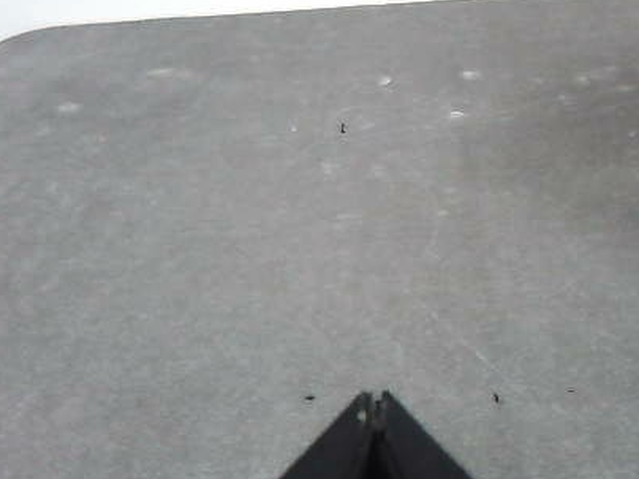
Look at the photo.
Prompt: Order pixel (418, 113) and pixel (593, 147) by distance to the camera: which is closest?
Response: pixel (593, 147)

Prompt: Order pixel (209, 195) and pixel (554, 285) by distance to the camera: which is closest?
Response: pixel (554, 285)

Prompt: Order pixel (525, 179) and pixel (567, 348) by distance to the camera: which is closest?
Response: pixel (567, 348)

Prompt: Tell me the distance from the viewpoint to pixel (635, 260). Measure in centimetres. Digits only.
Response: 32.9

Prompt: Find the distance between pixel (418, 113) and pixel (635, 260). Measure in centimetres. Digits only.
Response: 20.5

Prompt: How distant is pixel (525, 179) from pixel (593, 147), in centimetres? Digits only.
Response: 5.6

